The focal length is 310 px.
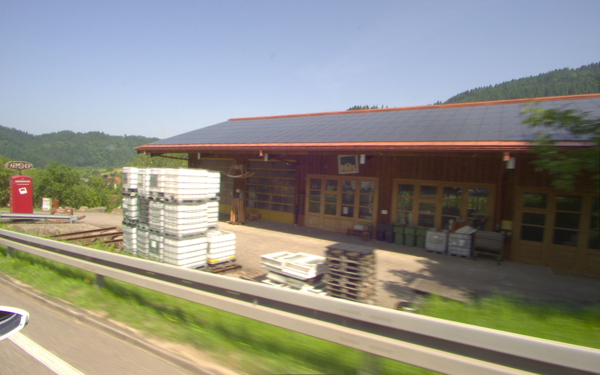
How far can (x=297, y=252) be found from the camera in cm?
1509

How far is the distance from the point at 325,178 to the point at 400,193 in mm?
4957

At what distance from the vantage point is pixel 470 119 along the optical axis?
1682 cm

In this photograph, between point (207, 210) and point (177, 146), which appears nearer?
point (207, 210)

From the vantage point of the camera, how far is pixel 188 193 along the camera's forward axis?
410 inches

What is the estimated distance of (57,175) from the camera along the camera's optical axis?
34708 millimetres

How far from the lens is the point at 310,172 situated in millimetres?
21135

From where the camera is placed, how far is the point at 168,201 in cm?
1096

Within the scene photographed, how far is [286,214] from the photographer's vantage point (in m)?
22.7

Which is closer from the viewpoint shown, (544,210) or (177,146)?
(544,210)

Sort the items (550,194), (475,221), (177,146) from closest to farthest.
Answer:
(550,194) < (475,221) < (177,146)

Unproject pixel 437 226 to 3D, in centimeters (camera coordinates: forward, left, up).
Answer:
(1682, -753, -177)

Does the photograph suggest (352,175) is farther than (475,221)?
Yes

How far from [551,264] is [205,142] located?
21173 mm

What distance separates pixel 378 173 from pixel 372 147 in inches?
171

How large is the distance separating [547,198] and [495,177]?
2734 millimetres

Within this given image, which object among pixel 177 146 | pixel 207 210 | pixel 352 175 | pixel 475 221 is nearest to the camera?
pixel 207 210

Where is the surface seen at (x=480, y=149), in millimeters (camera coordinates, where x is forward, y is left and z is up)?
(12142, -7123, 1666)

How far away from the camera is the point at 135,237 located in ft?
40.4

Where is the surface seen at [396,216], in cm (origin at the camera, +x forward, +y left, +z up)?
(1805, -566, -129)

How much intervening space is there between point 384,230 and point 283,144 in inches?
294

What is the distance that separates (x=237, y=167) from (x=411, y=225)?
37.3 ft

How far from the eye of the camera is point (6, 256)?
6744 millimetres
